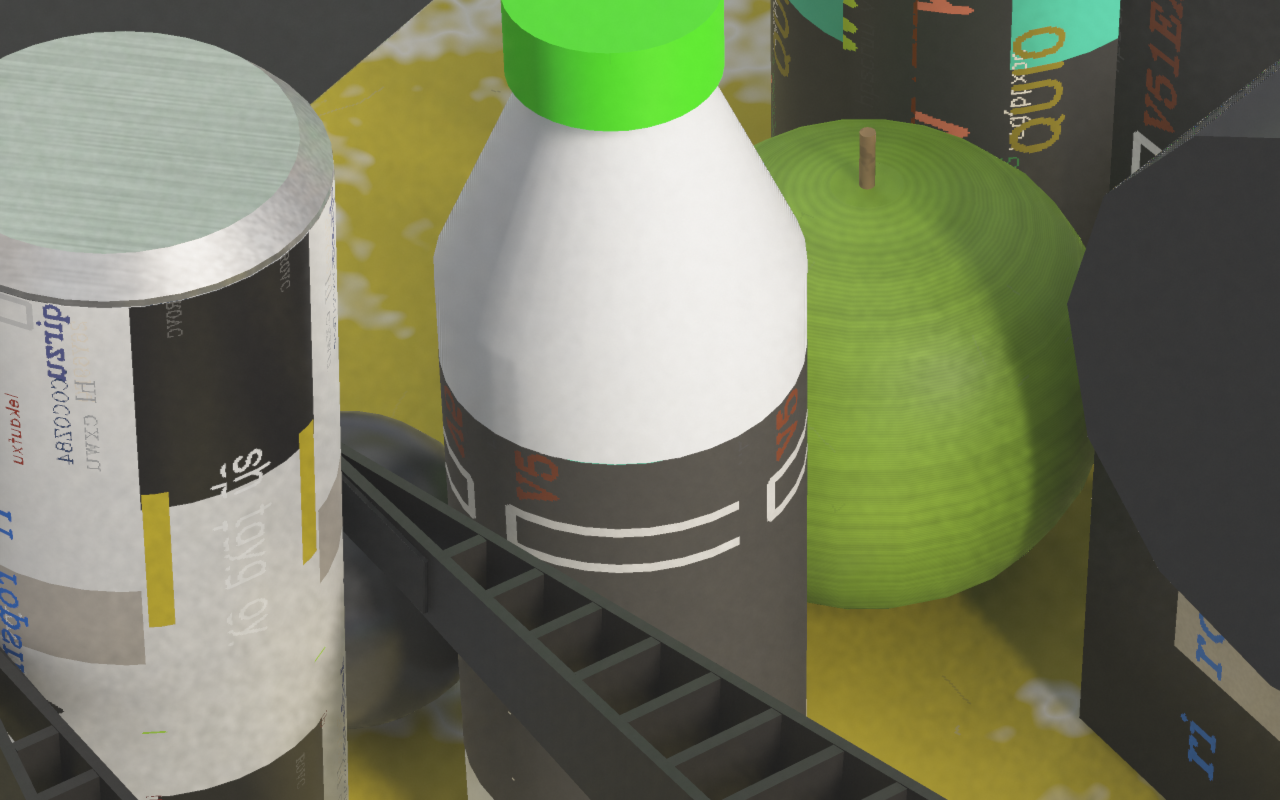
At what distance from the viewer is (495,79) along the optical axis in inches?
34.07

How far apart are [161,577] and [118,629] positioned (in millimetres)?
10

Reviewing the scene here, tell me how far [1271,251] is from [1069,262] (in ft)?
1.135

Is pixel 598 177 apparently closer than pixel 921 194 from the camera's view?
Yes

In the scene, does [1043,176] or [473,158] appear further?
[473,158]

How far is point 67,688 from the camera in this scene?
593 mm

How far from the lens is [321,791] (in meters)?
0.624

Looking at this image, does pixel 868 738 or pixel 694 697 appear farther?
pixel 868 738

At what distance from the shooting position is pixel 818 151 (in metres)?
0.730

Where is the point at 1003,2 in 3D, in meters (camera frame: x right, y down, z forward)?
(0.059, -0.065, 0.759)

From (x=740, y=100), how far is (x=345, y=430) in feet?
0.546

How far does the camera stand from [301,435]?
0.581 m

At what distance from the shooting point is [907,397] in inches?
27.82

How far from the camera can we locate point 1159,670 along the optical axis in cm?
70.7

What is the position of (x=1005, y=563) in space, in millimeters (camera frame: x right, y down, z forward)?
(58, 26, 735)

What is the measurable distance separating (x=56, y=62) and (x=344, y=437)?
14.6 centimetres

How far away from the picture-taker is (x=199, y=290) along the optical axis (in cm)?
55.3
